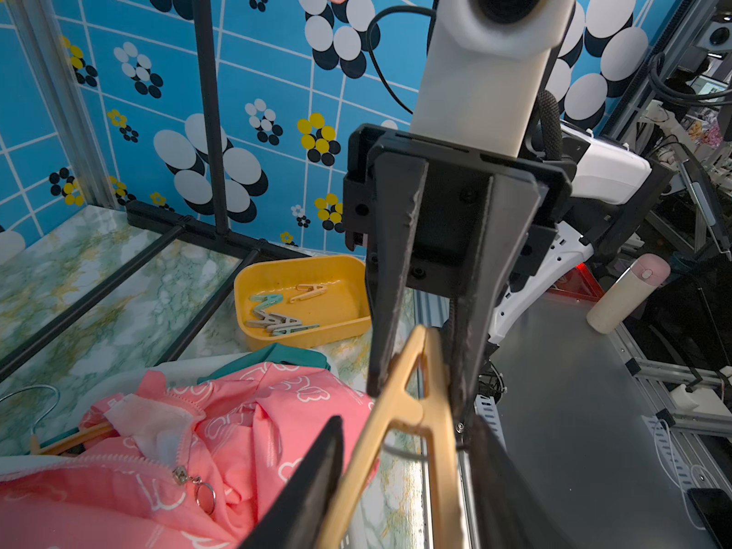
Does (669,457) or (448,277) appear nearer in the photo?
(448,277)

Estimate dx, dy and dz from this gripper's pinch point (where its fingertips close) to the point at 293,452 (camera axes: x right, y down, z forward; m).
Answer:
(-0.069, 0.091, 0.171)

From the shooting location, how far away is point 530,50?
0.098 metres

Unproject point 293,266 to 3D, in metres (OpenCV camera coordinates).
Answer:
(-0.138, -0.017, 0.626)

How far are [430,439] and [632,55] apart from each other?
0.713m

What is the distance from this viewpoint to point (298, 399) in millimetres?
308

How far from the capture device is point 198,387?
35.7cm

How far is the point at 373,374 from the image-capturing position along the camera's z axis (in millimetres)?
90

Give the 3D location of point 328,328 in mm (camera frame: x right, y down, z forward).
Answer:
(-60, 84, 535)

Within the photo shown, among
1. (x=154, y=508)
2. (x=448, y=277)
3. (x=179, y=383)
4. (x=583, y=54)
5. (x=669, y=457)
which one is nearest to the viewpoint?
(x=448, y=277)

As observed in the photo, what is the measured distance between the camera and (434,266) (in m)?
0.154

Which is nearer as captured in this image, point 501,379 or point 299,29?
point 299,29

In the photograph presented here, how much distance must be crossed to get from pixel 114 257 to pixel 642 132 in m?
1.030

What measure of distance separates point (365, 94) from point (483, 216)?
0.547 meters

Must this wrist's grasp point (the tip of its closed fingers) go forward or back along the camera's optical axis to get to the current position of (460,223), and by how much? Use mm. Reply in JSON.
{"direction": "forward", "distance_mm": 44}

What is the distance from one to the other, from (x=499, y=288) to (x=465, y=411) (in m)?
0.038

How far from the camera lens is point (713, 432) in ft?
1.971

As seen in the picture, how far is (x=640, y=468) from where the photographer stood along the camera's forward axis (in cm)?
51.9

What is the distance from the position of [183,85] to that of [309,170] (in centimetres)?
26.4

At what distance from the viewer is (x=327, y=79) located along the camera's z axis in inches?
22.07

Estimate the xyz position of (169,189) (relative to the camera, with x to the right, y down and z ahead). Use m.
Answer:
(-0.448, -0.186, 0.755)

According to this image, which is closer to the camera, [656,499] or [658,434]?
[656,499]

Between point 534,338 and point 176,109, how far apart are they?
0.892m

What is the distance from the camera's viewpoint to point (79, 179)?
0.710 meters

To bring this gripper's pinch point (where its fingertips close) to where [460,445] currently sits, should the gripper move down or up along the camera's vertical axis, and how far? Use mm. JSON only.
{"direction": "down", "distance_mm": 26}

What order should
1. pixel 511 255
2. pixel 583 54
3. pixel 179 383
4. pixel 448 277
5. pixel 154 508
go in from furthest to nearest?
pixel 583 54
pixel 179 383
pixel 154 508
pixel 448 277
pixel 511 255

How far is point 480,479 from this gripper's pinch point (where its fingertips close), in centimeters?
2.7
